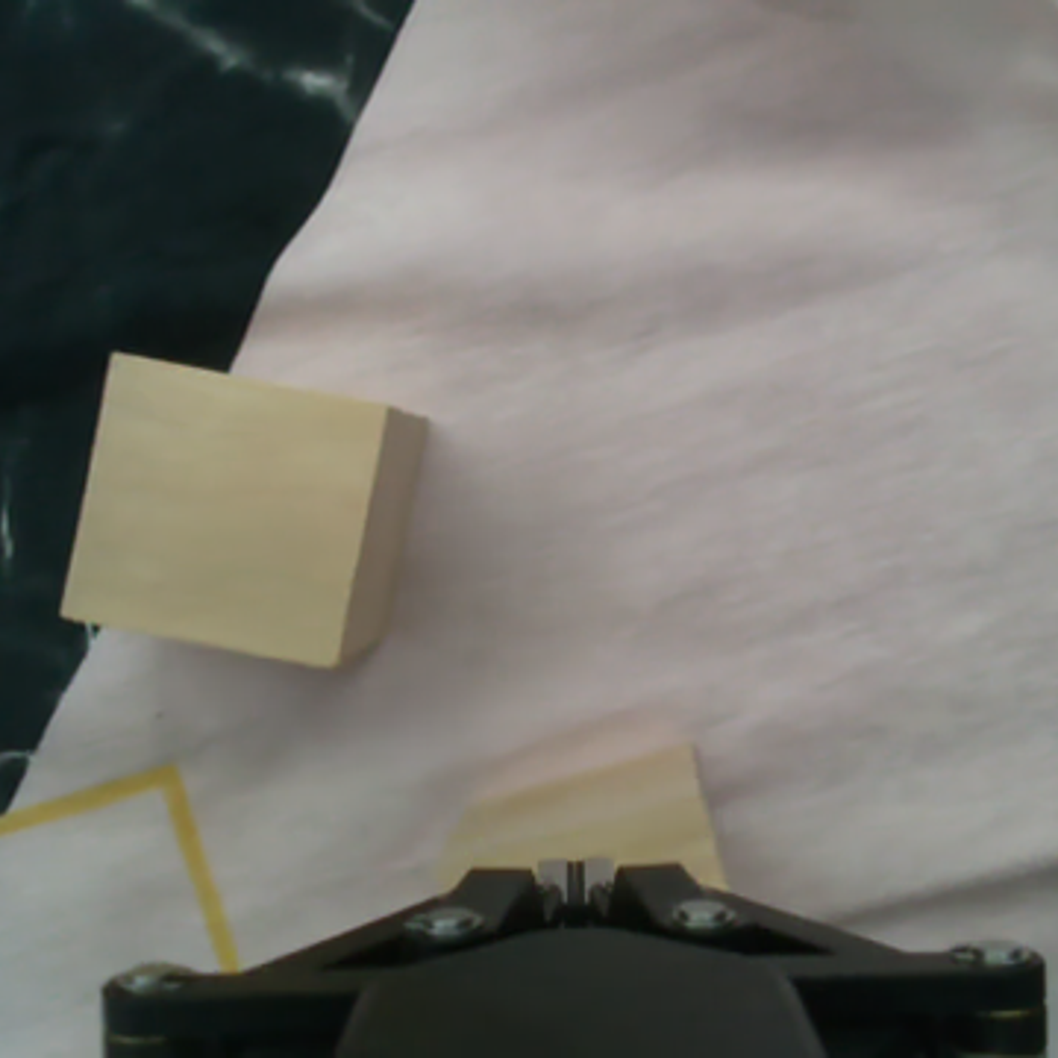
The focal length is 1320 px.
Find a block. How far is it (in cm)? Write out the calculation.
Pixel: (248, 498)
Edges: (218, 645), (270, 386)
Apparent size = √((270 − 218)² + (645 − 386)²) = 264 px
Real size ≈ 5.7 cm
Depth = focal length × real size / apparent size = 1320 × 5.7 / 264 = 28.5 cm
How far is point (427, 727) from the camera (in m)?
0.343
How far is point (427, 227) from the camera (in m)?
0.339
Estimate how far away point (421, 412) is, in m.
0.341
